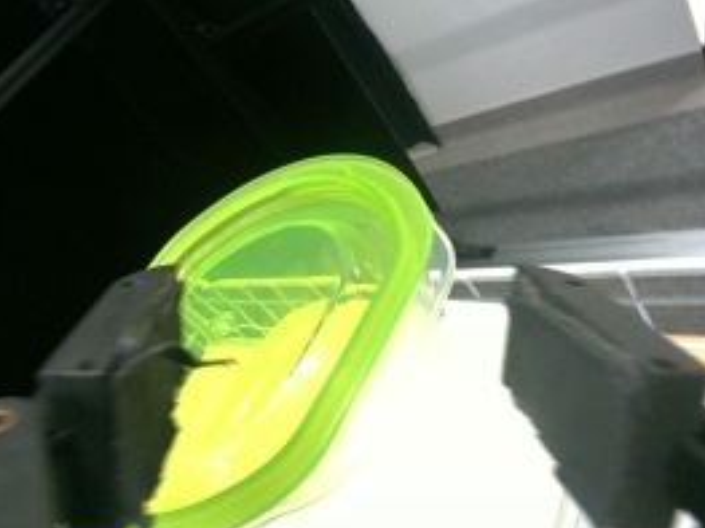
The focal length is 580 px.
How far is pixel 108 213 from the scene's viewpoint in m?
1.12

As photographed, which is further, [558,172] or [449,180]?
[449,180]

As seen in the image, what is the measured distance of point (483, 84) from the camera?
1.76 metres

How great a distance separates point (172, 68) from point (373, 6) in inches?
27.17

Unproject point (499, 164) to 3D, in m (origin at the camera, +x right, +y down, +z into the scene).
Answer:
(0.415, -0.283, 1.715)

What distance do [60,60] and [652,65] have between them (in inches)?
55.06

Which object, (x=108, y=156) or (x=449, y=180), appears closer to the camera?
(x=108, y=156)

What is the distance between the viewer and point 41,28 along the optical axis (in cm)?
104.0

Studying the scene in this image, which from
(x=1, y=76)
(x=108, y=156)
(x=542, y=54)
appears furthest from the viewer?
(x=542, y=54)

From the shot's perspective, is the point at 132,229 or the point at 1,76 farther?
the point at 132,229

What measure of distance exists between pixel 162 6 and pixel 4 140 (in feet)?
1.37

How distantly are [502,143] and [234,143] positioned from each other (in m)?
0.84

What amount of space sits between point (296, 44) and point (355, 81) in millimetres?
141

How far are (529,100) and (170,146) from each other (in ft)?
3.49

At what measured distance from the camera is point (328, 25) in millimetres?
1137

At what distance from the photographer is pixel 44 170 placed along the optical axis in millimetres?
1024

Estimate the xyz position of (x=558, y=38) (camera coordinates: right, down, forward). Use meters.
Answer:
(0.529, -0.582, 1.568)

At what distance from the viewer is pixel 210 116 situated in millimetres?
1276

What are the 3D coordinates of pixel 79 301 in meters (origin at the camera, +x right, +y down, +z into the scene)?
(-0.525, 0.072, 1.071)

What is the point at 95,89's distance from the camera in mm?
1093

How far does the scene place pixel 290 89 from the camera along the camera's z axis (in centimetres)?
127.9

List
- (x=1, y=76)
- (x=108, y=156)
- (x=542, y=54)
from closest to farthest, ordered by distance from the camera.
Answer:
1. (x=1, y=76)
2. (x=108, y=156)
3. (x=542, y=54)

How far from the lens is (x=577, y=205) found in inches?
57.56
